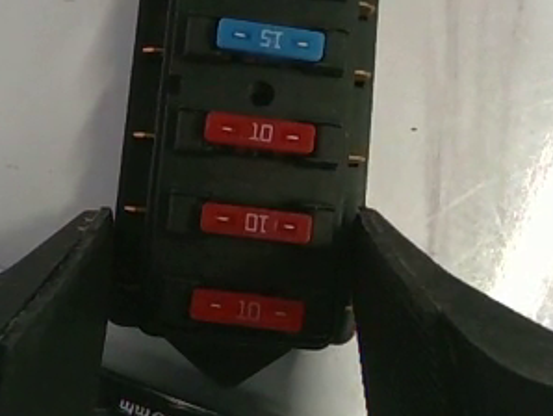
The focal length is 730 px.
Prompt: Need depth of the spot at pixel 487,93 from the camera. In cm, please.
Response: 17.2

Prompt: At which pixel can you see the fuse box, and how far away, in cm?
Response: 242,130, 13.3 cm

Prompt: Which lies at the greater depth: the spot at pixel 429,344 or the spot at pixel 2,194?
Response: spot at pixel 2,194

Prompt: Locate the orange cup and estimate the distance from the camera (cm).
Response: No orange cup in view.

